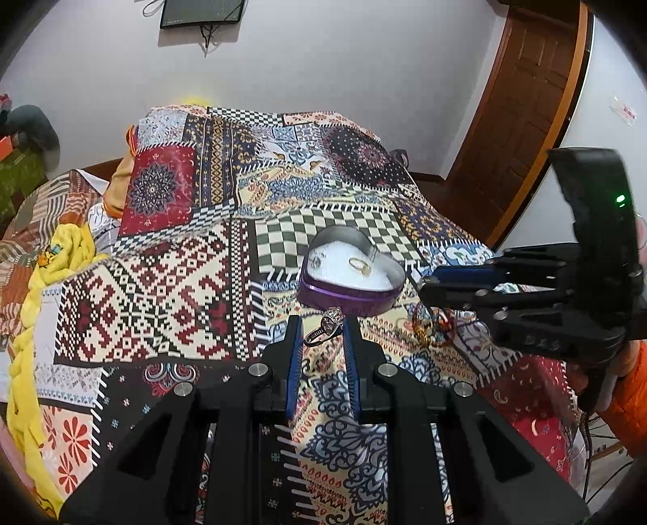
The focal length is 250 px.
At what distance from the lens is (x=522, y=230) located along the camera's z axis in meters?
0.96

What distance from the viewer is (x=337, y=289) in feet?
0.65

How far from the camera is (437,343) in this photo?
0.21 m

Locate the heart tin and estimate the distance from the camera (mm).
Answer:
(324,293), 202 mm

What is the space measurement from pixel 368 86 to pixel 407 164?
59.6 cm

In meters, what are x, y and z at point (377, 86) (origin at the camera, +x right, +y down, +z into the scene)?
(0.344, -1.118, 1.284)

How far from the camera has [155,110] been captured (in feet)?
1.50

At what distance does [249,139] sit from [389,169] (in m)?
0.40

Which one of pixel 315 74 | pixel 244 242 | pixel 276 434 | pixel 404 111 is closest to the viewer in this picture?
pixel 276 434

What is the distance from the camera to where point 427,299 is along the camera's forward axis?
6.55 inches

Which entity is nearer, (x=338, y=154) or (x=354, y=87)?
(x=338, y=154)

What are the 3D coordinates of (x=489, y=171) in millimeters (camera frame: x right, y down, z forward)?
(1303, -698, 1553)

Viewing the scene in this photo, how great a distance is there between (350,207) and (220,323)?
0.765 feet

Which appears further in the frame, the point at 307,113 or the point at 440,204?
the point at 440,204

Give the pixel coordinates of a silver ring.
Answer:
[326,326]

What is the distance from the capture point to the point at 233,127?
1.779ft

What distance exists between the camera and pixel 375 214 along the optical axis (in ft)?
1.14

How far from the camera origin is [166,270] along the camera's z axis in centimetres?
20.3

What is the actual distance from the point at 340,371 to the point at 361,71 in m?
1.60
